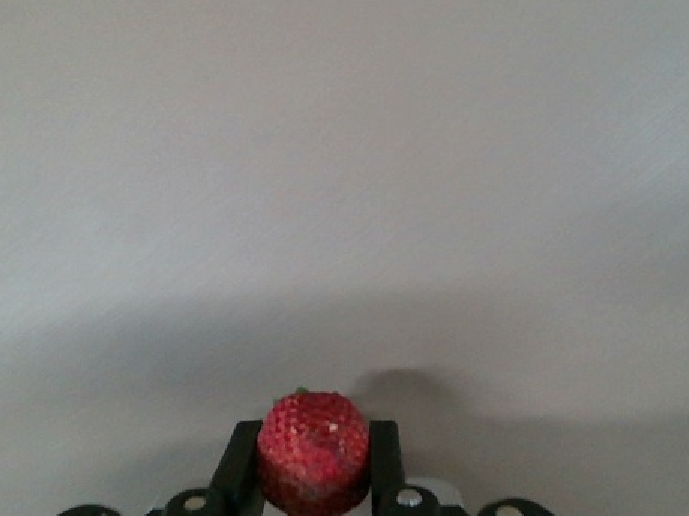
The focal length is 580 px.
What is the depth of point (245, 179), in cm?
17.8
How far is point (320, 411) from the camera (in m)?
0.15
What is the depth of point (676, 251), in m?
0.15
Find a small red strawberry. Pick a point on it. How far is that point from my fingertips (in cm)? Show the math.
Where the fingertips would meet: at (316, 452), depth ~ 16.4 cm
Small red strawberry: at (312, 437), depth ~ 14.0 cm
Forward = object depth - fingertip depth = 14.0 - 16.4 = -2.4 cm
Right of the fingertips ~ 0.1 cm
Down from the fingertips ~ -1.2 cm
Distance = sqrt(forward**2 + right**2 + down**2) = sqrt((-2.4)**2 + 0.1**2 + (-1.2)**2) = 2.7 cm
